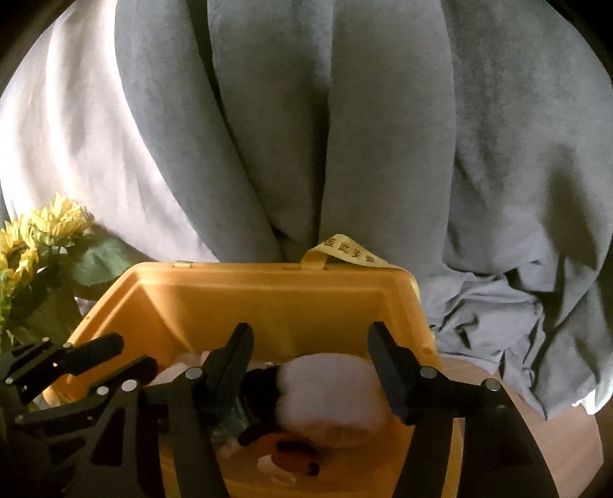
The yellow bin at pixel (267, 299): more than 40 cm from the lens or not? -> Nope.
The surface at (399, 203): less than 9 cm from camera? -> Nope.
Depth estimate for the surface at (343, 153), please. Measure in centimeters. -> 16.1 cm.
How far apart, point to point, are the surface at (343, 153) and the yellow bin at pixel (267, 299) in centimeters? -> 14.0 cm.
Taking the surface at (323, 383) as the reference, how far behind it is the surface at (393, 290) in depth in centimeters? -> 3.8 cm.
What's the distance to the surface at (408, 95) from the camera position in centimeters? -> 11.8 cm.
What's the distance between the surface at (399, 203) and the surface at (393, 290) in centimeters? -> 7.0 cm.
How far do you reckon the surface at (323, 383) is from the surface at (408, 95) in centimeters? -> 20.4 cm.
